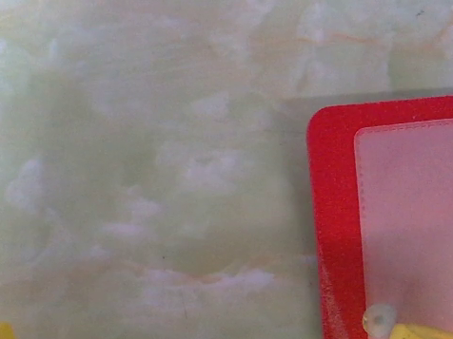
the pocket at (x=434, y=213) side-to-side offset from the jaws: right 2.4 inches
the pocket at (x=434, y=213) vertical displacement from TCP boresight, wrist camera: up 0.9 inches
